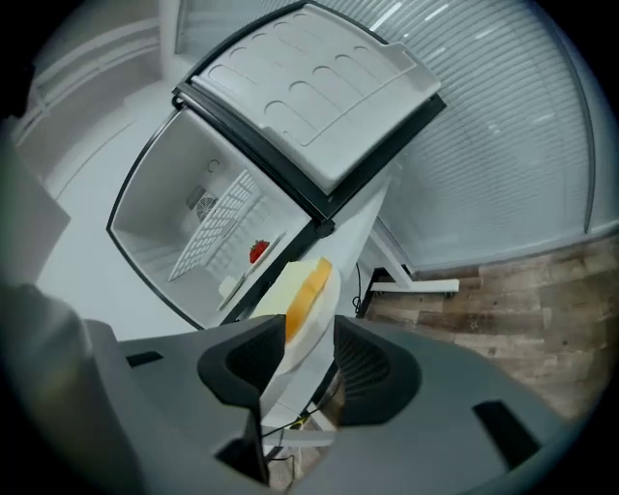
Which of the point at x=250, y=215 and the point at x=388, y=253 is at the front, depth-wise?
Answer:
The point at x=250, y=215.
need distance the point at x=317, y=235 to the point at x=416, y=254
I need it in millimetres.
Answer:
Around 813 mm.
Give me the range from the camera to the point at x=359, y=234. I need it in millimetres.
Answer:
Around 203 mm.
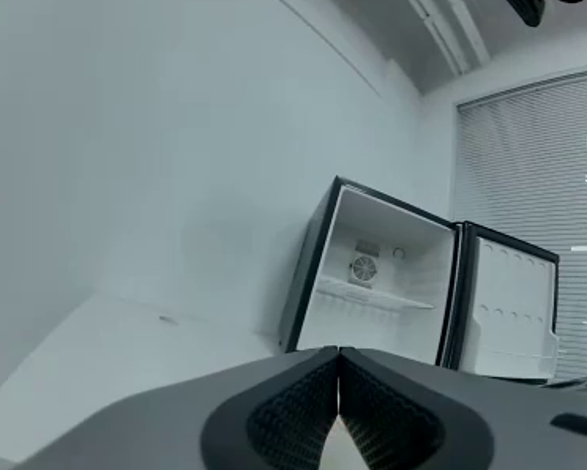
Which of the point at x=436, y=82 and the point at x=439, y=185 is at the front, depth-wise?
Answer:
The point at x=439, y=185.
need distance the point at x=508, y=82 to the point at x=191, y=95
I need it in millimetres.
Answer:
Around 1737 mm.
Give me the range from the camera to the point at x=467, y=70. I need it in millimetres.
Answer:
Around 1225 mm.
